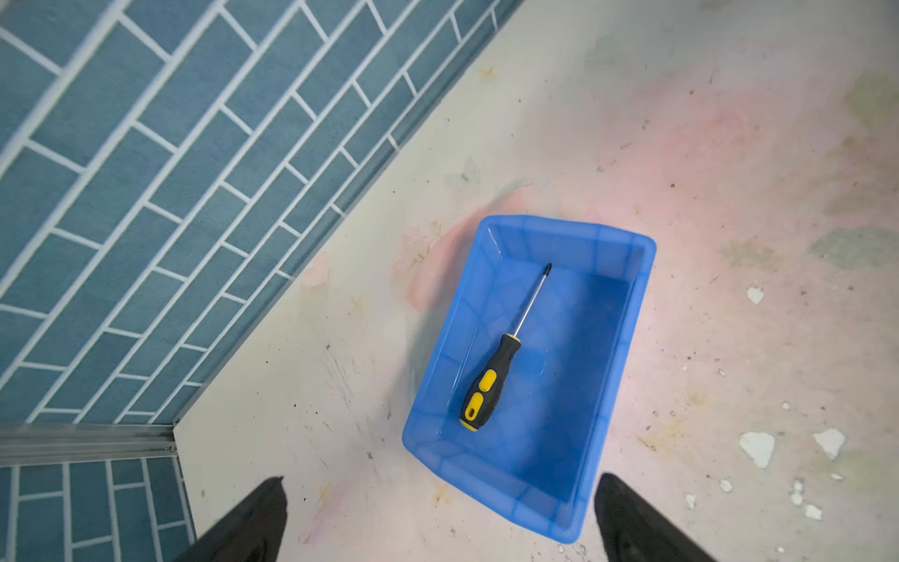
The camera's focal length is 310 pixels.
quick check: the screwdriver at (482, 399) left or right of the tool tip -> right
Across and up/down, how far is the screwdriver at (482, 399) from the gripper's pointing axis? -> right: 1.5 inches; down: 4.0 inches
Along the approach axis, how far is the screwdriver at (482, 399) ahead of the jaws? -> approximately 5.5 inches
